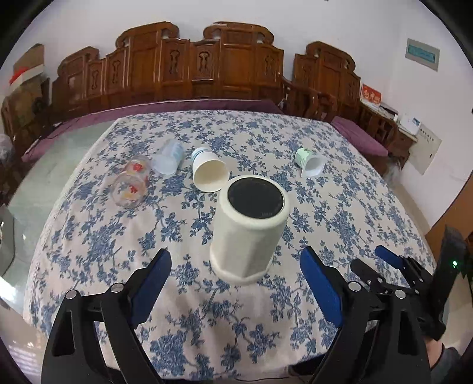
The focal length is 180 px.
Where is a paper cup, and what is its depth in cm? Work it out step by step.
Pixel: (208, 174)
Edge pixels: (192, 170), (228, 169)
Size in the image = √((228 − 192)² + (170 − 169)²) = 36 px
Real size ≈ 6.7 cm
Distance = focal length × real size / size in the image = 180 × 6.7 / 36 = 33.5 cm
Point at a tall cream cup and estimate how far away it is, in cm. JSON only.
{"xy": [248, 233], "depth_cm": 15.5}
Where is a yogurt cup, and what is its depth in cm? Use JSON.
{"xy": [308, 162], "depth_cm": 40.5}
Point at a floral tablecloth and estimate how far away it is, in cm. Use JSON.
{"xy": [339, 212], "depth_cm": 35.5}
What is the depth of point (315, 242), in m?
0.30
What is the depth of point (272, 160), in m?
0.46
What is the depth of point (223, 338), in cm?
18.2
